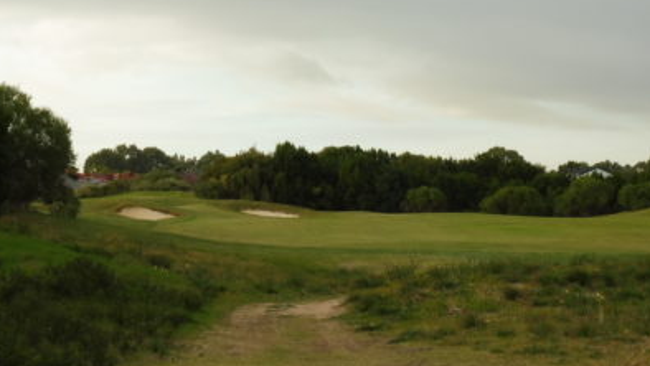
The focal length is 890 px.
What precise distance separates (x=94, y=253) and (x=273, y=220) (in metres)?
24.5

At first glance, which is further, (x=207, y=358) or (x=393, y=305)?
(x=393, y=305)

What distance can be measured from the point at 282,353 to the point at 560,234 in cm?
3073

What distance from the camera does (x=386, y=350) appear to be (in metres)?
18.8

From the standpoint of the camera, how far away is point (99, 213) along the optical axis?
60268 mm

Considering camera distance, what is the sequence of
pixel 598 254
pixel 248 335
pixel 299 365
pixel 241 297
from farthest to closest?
pixel 598 254, pixel 241 297, pixel 248 335, pixel 299 365

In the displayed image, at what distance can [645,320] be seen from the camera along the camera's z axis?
19.5m

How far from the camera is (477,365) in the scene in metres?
16.6

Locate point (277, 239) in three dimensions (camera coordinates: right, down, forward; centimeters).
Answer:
(-241, 294, 4606)

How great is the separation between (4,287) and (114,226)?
25858 millimetres

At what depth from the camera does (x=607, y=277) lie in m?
25.7

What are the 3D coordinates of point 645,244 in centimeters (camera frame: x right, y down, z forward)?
(1506, 291, 4085)

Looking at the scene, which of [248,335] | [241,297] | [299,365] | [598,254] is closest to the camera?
[299,365]

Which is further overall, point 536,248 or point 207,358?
point 536,248

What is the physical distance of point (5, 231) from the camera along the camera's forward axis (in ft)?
102

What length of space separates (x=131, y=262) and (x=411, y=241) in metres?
18.4

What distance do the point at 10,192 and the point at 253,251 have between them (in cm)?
1519

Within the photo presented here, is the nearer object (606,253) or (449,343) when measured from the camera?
(449,343)

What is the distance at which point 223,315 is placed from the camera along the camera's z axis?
24.2 m

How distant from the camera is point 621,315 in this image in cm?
2040

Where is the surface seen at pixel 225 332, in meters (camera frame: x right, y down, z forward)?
(-2.36, 3.55, 21.26)

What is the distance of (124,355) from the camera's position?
1749 cm

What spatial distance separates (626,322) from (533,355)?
354cm
